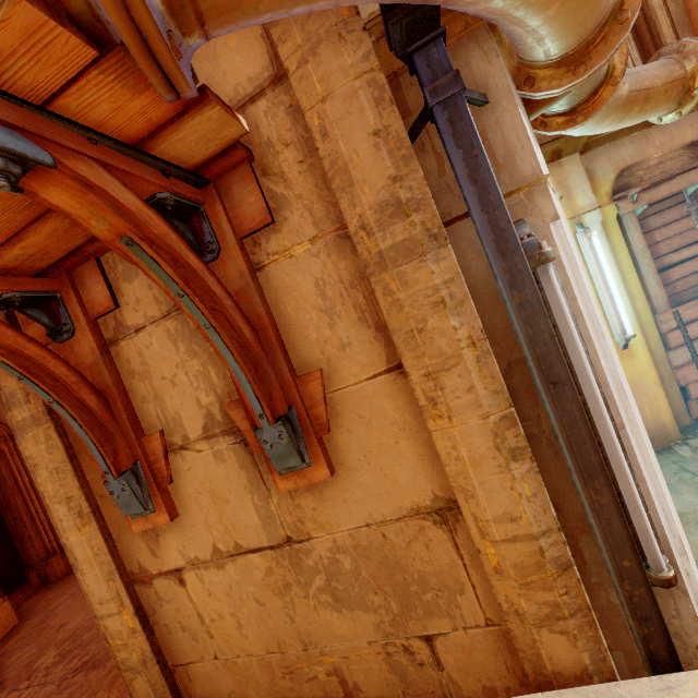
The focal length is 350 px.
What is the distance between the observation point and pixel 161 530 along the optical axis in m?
2.09

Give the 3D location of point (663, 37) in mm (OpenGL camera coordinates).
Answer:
(4300, 4255, -4770)

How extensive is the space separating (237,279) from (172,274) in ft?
1.10

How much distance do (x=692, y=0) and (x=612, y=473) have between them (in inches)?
267

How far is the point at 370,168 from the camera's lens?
1397 mm

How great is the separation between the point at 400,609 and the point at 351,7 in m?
2.68

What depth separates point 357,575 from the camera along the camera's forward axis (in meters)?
1.79

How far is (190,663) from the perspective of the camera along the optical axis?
218 centimetres

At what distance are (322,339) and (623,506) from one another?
5.09 feet

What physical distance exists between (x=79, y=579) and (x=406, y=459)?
89.2 inches

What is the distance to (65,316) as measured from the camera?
194 centimetres

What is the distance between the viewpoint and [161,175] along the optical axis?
141 centimetres

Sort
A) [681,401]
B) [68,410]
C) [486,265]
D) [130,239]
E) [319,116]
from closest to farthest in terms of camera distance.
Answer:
[130,239] < [319,116] < [486,265] < [68,410] < [681,401]

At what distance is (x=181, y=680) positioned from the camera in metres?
2.22

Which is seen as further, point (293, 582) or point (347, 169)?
point (293, 582)

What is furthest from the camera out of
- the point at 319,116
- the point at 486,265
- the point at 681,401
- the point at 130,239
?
the point at 681,401

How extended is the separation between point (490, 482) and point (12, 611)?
33.7 feet

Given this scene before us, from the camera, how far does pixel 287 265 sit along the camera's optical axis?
166 cm

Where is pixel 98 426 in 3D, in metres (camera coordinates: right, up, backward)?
(-1.37, -0.43, -1.91)

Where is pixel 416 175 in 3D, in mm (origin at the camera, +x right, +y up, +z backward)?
(265, 687, -1378)

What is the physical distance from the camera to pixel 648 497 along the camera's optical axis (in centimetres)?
164

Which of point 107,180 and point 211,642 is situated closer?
point 107,180

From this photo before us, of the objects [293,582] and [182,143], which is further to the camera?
[293,582]
